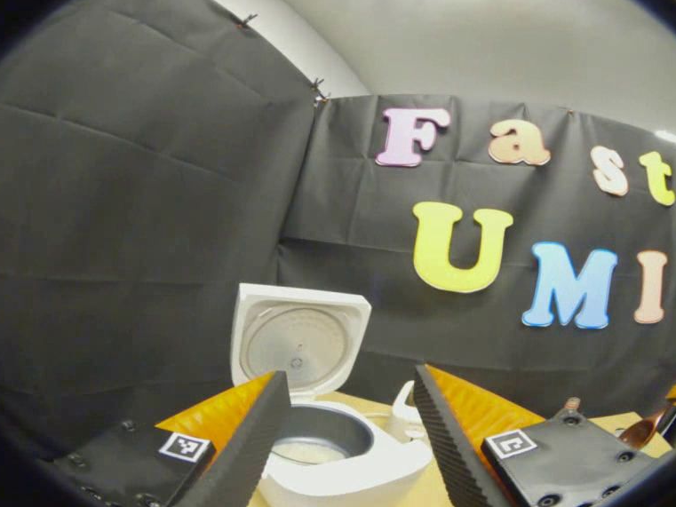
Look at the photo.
Operator: i need the depth for the inner pot at (x=321, y=436)
A rough figure will do. Tell me briefly.
Robot: 48 cm from the camera.
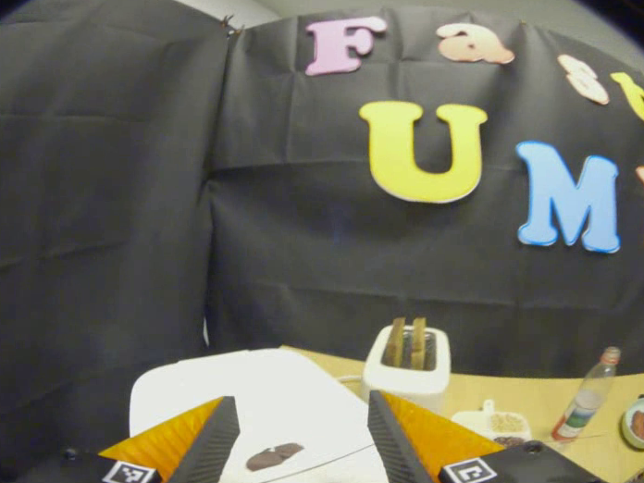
Operator: i need the depth for the point at (x=316, y=235)
A rough figure will do. Tell me briefly.
Robot: 82 cm from the camera.
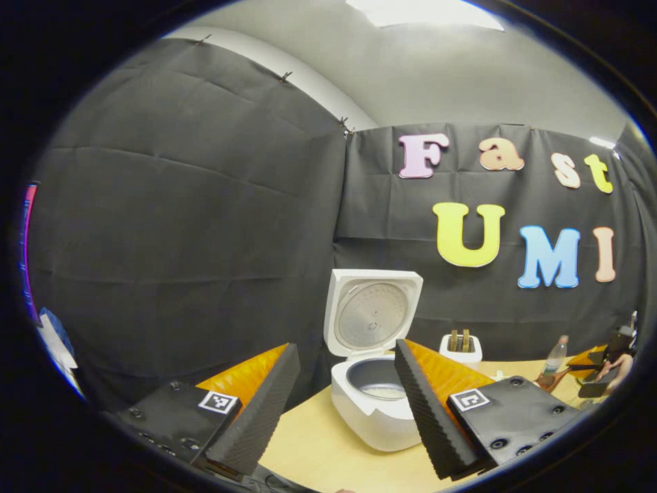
Operator: i need the depth for the point at (x=361, y=237)
A rough figure will do. Tell me briefly.
Robot: 113 cm from the camera.
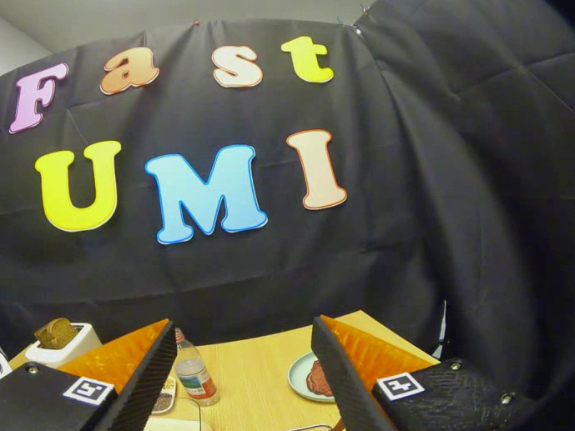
Operator: i need the depth for the plastic bottle at (x=194, y=373)
A rough figure will do. Tell me briefly.
Robot: 40 cm from the camera.
